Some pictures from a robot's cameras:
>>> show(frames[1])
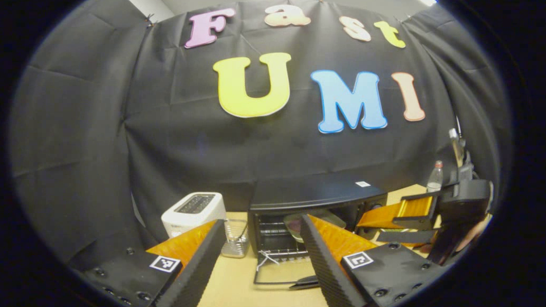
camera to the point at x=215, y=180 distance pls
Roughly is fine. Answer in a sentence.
The camera is 681 mm from the point at x=215, y=180.
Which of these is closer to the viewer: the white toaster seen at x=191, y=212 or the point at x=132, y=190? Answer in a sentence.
The white toaster seen at x=191, y=212 is nearer the lens.
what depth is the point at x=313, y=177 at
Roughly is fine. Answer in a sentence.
The camera is 570 mm from the point at x=313, y=177.
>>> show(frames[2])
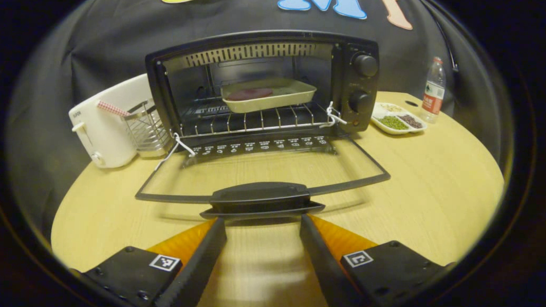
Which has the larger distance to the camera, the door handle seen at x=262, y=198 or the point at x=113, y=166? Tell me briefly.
Farther: the point at x=113, y=166
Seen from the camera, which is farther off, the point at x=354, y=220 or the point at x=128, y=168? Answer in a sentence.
My answer is the point at x=128, y=168.
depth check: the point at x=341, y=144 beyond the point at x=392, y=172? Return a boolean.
true
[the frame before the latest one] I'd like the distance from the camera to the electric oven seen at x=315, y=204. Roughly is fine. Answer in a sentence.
I'd estimate 358 mm.
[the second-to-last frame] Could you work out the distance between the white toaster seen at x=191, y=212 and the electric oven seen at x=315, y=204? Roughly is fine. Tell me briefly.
~322 mm
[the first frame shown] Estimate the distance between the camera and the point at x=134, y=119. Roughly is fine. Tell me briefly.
About 613 mm from the camera.
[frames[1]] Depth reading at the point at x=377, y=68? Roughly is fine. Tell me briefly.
Depth: 672 mm.
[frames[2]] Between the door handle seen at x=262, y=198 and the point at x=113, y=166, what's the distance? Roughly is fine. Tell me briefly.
354 mm or so.
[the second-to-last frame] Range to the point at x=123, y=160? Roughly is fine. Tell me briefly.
551 mm.
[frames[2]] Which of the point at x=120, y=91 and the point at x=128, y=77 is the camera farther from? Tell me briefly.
Probably the point at x=128, y=77.
